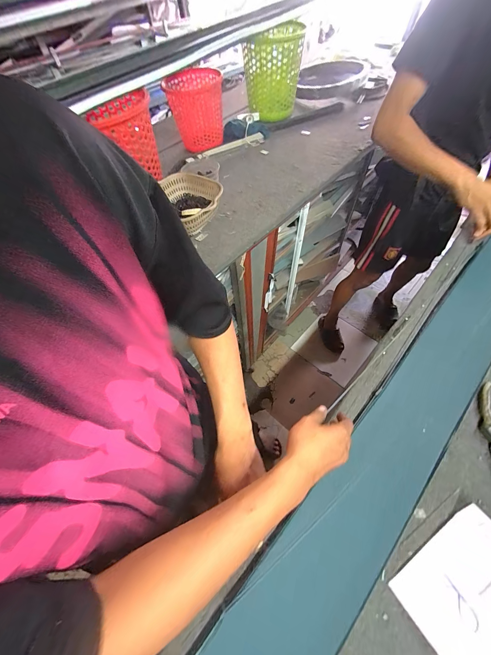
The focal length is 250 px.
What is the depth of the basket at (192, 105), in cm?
86.1
